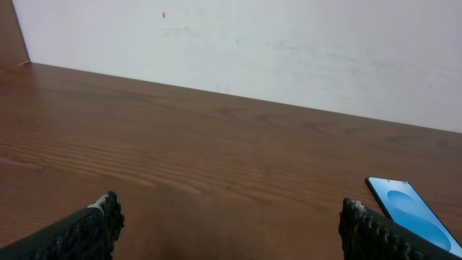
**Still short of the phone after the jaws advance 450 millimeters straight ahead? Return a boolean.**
False

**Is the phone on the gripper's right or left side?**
Easy: right.

